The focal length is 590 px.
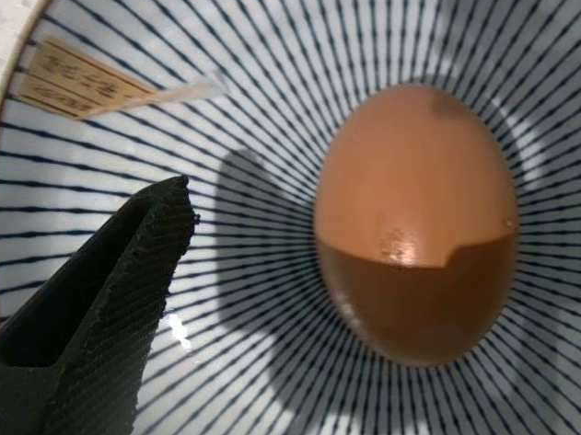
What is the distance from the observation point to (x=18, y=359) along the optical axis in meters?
0.08

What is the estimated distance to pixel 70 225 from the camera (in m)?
0.14

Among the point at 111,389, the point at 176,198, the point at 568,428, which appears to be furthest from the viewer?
the point at 568,428

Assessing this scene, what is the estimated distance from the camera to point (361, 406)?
0.507 feet

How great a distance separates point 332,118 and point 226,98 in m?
0.03

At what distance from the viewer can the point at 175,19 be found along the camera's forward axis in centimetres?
13.7

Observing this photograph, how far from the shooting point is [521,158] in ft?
0.48

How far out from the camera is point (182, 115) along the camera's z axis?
14.4 cm

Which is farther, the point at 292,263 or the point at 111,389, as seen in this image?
the point at 292,263

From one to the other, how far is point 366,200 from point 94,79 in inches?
2.77

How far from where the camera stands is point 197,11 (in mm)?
136

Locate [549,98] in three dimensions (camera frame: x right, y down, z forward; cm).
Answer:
(6.6, -3.0, 14.4)

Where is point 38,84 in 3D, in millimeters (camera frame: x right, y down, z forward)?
(-52, -28, 131)

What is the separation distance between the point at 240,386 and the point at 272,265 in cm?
3.2

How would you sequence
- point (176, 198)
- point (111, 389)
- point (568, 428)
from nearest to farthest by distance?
point (111, 389), point (176, 198), point (568, 428)

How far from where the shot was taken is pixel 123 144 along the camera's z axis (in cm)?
14.5

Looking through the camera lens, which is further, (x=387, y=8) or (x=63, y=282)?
(x=387, y=8)

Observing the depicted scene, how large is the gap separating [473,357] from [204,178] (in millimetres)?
82

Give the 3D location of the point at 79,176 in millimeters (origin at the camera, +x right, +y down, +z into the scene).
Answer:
(-48, -9, 143)

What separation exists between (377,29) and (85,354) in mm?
103

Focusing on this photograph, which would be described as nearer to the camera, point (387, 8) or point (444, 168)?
point (444, 168)

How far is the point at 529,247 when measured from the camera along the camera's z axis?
0.15 metres

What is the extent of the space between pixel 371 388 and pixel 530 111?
0.272ft
